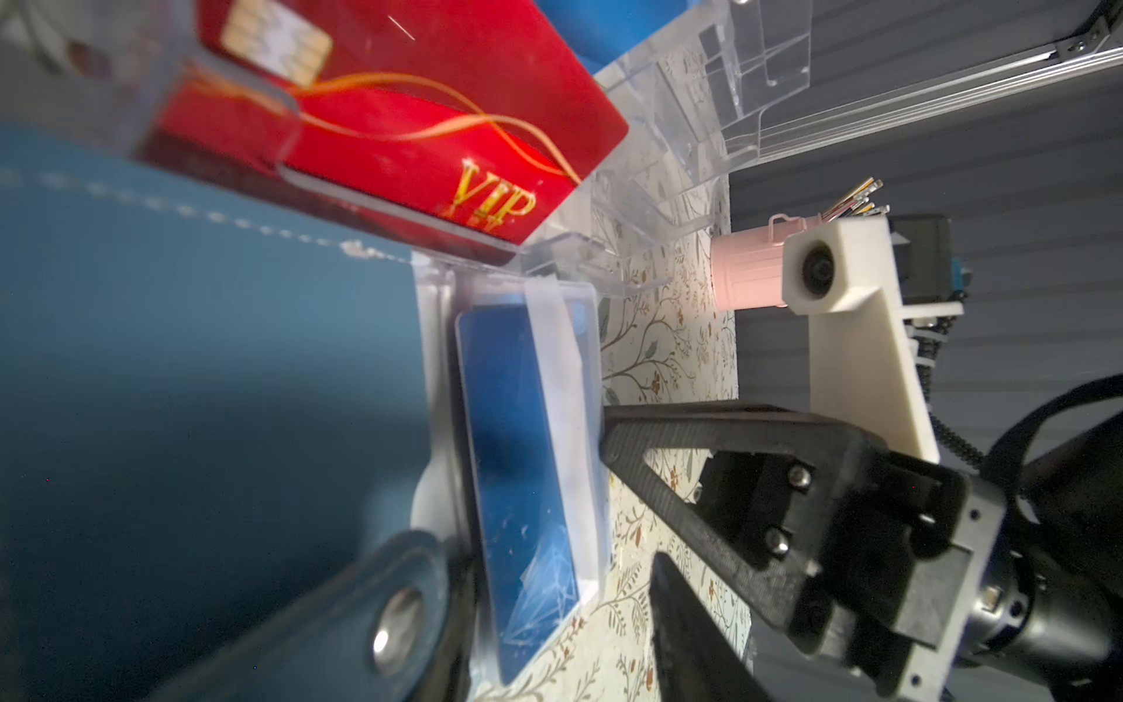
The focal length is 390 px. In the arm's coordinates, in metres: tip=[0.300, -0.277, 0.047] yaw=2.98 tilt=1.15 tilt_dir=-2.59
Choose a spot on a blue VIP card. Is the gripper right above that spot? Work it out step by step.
Blue VIP card: pixel (528, 559)
Spot straight below the gripper: (513, 569)
Gap right in the picture: about 0.005 m
Gap up in the picture: about 0.002 m
Picture right, in the arm's axes = (cos(yaw), sin(yaw)) = (cos(2.98), sin(2.98)) = (-0.987, 0.161)
Picture up, in the arm's axes = (-sin(yaw), cos(yaw)) = (-0.161, -0.987)
Move = gap right * picture right + gap up * picture up = 0.005 * (-0.987, 0.161) + 0.002 * (-0.161, -0.987) = (-0.005, -0.001) m
Goal = tip + move = (0.300, -0.277) + (-0.005, -0.001) = (0.295, -0.278) m
Distance to move = sqrt((-0.005)^2 + (-0.001)^2) = 0.005 m
Lined up (within 0.02 m)? 0.005 < 0.02, so yes
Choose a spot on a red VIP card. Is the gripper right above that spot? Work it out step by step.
Red VIP card: pixel (442, 108)
Spot straight below the gripper: (513, 569)
Gap right in the picture: about -0.042 m
Gap up in the picture: about 0.089 m
Picture right, in the arm's axes = (cos(yaw), sin(yaw)) = (cos(2.98), sin(2.98)) = (-0.987, 0.161)
Picture up, in the arm's axes = (-sin(yaw), cos(yaw)) = (-0.161, -0.987)
Move = gap right * picture right + gap up * picture up = -0.042 * (-0.987, 0.161) + 0.089 * (-0.161, -0.987) = (0.027, -0.095) m
Goal = tip + move = (0.300, -0.277) + (0.027, -0.095) = (0.327, -0.372) m
Distance to move = sqrt(0.027^2 + (-0.095)^2) = 0.099 m
Lined up (within 0.02 m)? 0.099 >= 0.02, so no
